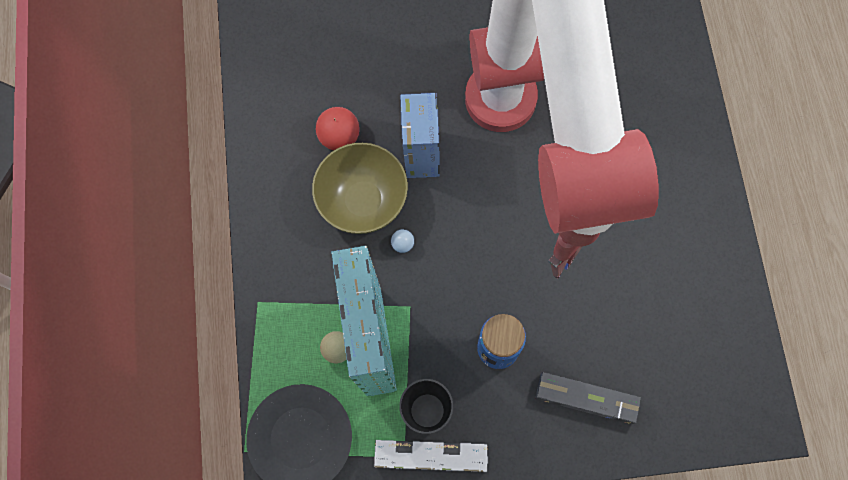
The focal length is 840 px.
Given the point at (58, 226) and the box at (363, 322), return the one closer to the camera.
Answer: box at (363, 322)
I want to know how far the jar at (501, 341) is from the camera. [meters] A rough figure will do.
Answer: 1.4
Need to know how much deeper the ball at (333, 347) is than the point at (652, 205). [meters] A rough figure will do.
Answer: 0.5
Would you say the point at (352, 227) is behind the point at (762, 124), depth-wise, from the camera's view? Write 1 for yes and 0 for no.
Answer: 0
